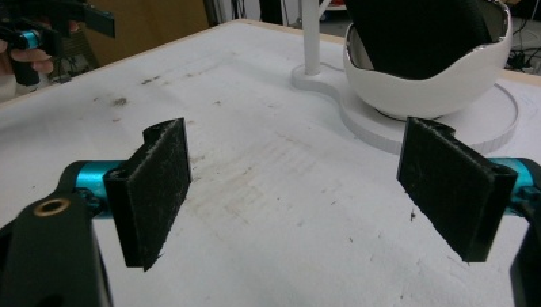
larger camera distance the point at x=244, y=175 or the bowl at x=433, y=84 = The point at x=244, y=175.
estimated depth of the point at x=193, y=178 = 276 mm.
the point at x=483, y=140 depth (from camera) = 246 mm.
which nearer the point at x=381, y=205 or the point at x=53, y=147 = The point at x=381, y=205.
spatial distance the bowl at x=433, y=84 to the point at x=381, y=205 = 101 mm.
the point at x=128, y=68 camera distance = 536 mm.
camera-to-point at x=397, y=40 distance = 273 mm.
